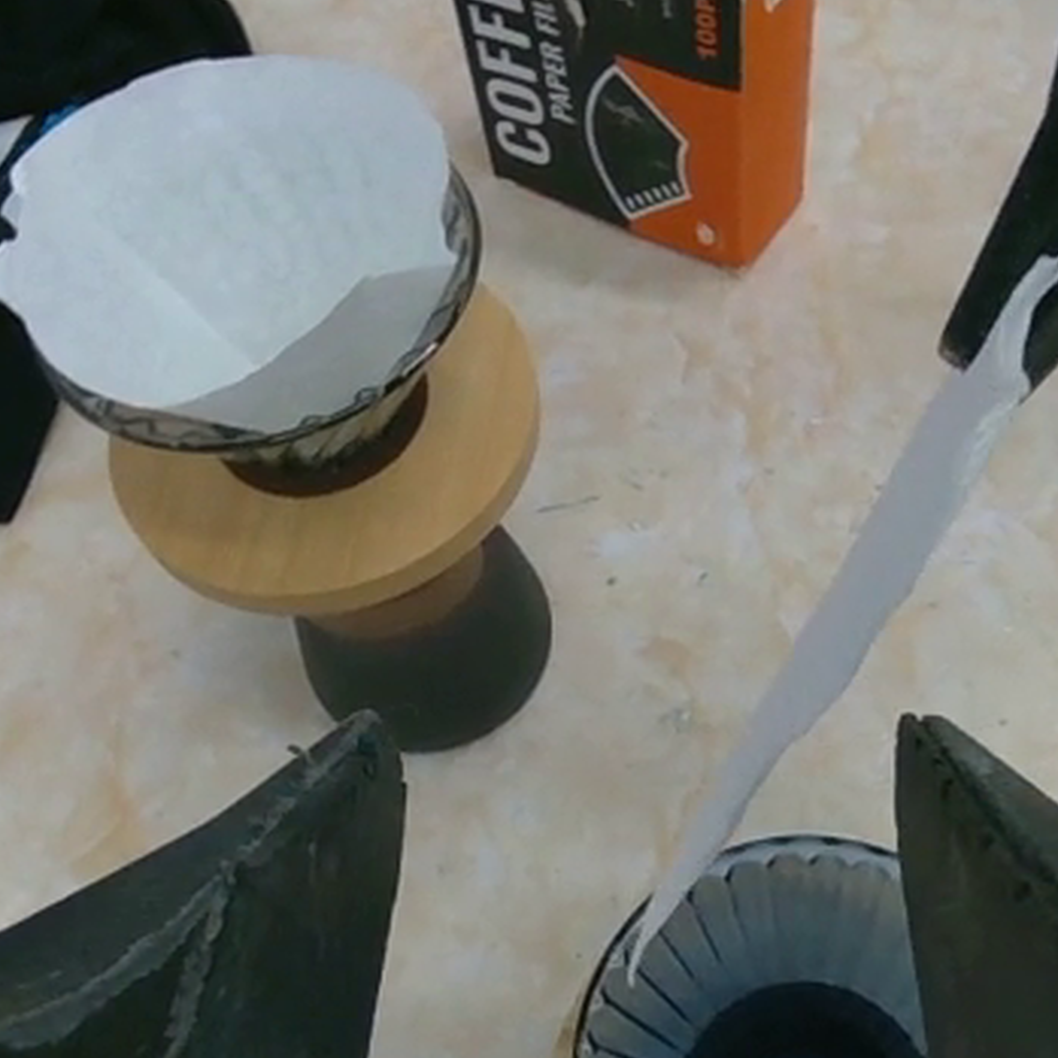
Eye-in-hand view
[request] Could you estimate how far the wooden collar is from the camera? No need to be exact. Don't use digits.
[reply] thirty-five centimetres
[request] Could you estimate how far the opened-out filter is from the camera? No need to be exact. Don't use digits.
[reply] thirty-three centimetres
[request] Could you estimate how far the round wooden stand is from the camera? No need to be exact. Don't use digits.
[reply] thirty-five centimetres
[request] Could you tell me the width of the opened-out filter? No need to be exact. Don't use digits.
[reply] ten centimetres
